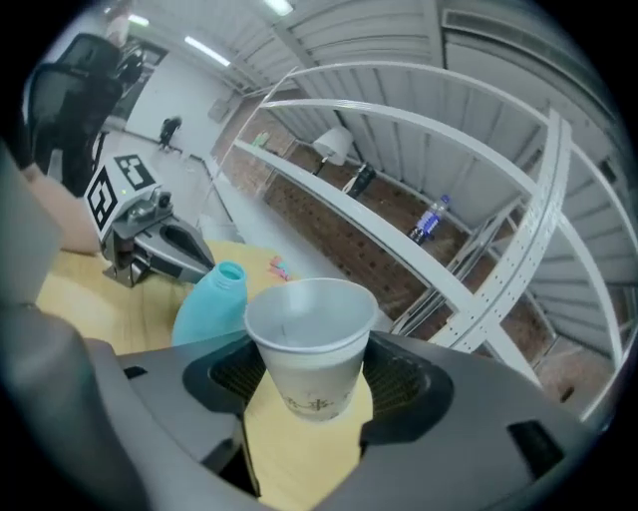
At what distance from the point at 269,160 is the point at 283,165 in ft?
0.499

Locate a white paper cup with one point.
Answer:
(308, 344)

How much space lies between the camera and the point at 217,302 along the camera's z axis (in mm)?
100

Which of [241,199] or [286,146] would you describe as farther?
[286,146]

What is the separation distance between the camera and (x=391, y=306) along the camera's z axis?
95.1cm

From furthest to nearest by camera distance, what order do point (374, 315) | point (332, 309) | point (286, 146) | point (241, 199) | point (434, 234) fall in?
1. point (286, 146)
2. point (241, 199)
3. point (434, 234)
4. point (332, 309)
5. point (374, 315)

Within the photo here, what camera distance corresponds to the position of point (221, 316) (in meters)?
0.103

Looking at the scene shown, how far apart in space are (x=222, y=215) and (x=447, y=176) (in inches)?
99.55

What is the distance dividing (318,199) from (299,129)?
70.8 cm

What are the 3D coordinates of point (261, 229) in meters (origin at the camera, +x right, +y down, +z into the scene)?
(-0.348, -0.172, 0.933)

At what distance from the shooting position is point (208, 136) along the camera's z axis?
3.397 metres

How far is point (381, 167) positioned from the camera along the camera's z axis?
3.065 ft

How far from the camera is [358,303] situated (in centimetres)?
8.6

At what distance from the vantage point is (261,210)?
1.287 meters

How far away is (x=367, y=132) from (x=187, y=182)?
322.4 cm

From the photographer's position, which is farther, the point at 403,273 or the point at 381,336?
the point at 403,273

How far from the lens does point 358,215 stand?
45.5cm

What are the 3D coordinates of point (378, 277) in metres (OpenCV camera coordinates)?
(0.444, 0.158, 1.018)
